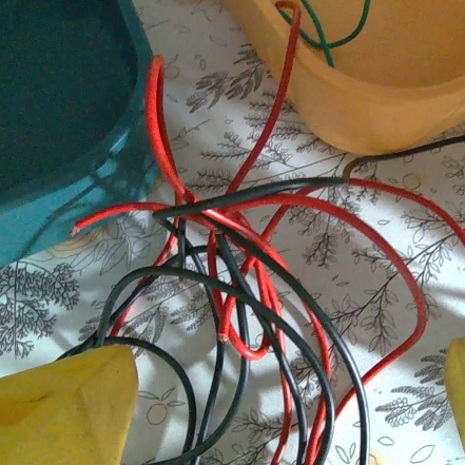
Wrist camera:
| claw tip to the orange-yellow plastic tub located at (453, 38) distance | 23 cm |
